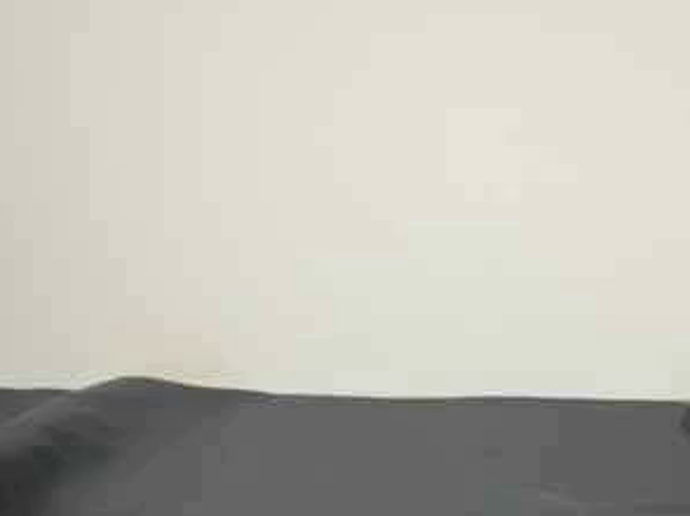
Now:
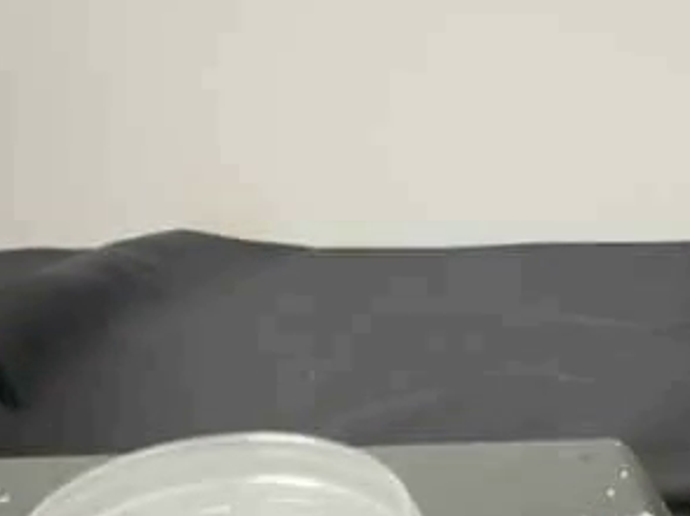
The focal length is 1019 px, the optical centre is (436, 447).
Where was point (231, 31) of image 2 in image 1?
[198, 183]
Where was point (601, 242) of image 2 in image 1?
[566, 402]
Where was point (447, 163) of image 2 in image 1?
[412, 317]
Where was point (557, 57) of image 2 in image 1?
[524, 221]
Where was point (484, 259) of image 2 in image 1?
[447, 418]
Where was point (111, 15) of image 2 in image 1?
[77, 162]
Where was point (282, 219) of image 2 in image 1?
[243, 365]
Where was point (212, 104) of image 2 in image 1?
[176, 251]
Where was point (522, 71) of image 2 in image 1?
[489, 233]
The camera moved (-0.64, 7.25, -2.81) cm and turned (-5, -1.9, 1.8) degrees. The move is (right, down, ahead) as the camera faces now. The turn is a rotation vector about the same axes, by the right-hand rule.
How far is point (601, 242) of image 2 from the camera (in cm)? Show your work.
Match in image 1: (566, 402)
Lens distortion: small
Corrected for the turn = (566, 402) rotated by (5, 1.9, -1.8) degrees = (599, 307)
Shift in y = 307 − 242 = 65 px
Pixels from centre = 307 − 447 = -140 px
Depth = (focal length × move down − pixels from centre × move ahead) / shift = (1019 × 7.25 − (-140) × (-2.81)) / 65 = (7387.75 − 393.4) / 65 = 6994.35 / 65 = 107.6 cm
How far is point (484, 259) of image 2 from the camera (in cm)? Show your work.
Match in image 1: (447, 418)
Lens distortion: small
Corrected for the turn = (447, 418) rotated by (5, 1.9, -1.8) degrees = (479, 328)
Shift in y = 328 − 259 = 69 px
Pixels from centre = 328 − 447 = -119 px
Depth = (focal length × move down − pixels from centre × move ahead) / shift = (1019 × 7.25 − (-119) × (-2.81)) / 69 = (7387.75 − 334.39) / 69 = 7053.36 / 69 = 102.2 cm
